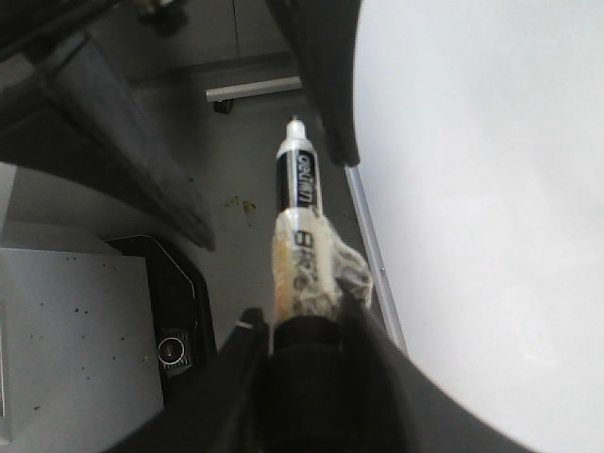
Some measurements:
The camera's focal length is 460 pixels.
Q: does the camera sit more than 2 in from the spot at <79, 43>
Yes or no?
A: Yes.
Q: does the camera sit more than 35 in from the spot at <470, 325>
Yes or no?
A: No.
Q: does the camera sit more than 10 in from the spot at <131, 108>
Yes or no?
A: No.
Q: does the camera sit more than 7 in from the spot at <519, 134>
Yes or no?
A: Yes.
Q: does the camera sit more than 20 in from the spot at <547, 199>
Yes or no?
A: No.
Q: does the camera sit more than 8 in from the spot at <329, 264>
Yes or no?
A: No.
